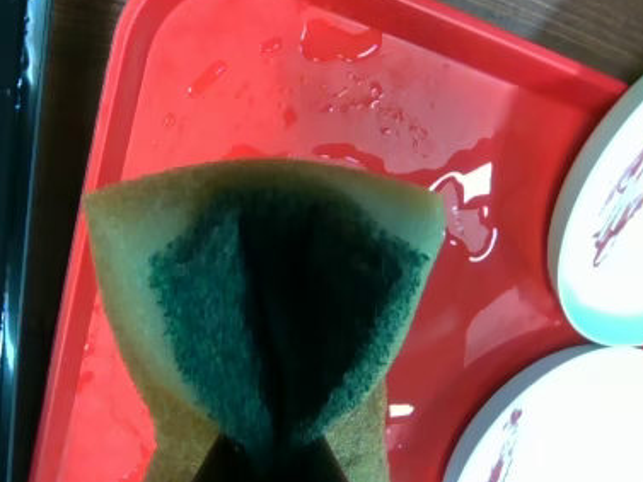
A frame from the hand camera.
depth of the spot at pixel <217, 355> (centimeters)	8
camera range to the spot at pixel <14, 147> (centimeters)	18
the soft sponge at <265, 290> camera distance (centimeters)	8
shallower of the spot at pixel <19, 223> and the spot at pixel <309, 448>	spot at pixel <309, 448>
depth margin the spot at pixel <558, 385> over the spot at pixel <488, 212> (centimeters)	7
